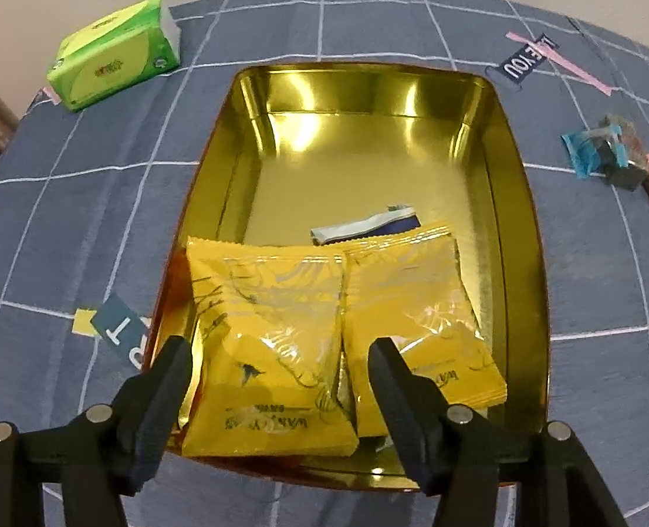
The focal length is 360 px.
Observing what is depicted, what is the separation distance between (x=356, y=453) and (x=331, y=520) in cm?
3.9

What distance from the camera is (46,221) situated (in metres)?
0.24

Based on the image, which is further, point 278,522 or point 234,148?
point 234,148

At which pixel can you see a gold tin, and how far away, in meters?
(514, 169), 0.179 meters

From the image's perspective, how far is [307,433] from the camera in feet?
0.45

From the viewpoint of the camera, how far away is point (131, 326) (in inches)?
7.70

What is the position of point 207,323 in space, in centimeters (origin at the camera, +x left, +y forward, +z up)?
(4.7, 14.0, -2.5)

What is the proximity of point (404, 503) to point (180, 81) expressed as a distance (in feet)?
1.22

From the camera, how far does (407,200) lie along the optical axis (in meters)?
0.22

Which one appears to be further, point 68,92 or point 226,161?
point 68,92

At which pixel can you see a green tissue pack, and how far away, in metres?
(112, 52), 0.255 metres

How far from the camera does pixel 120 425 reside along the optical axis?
0.07 m

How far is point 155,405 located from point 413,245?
0.470ft

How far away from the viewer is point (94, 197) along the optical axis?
0.789ft

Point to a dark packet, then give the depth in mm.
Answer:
[368,225], 199 mm

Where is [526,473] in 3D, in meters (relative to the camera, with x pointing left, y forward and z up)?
(-0.049, 0.065, -0.050)

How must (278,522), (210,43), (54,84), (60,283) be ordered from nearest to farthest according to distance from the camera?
(278,522) → (60,283) → (54,84) → (210,43)

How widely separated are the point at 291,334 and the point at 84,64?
1.076 ft

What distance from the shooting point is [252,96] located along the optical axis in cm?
23.4

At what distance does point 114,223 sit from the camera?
0.23 m
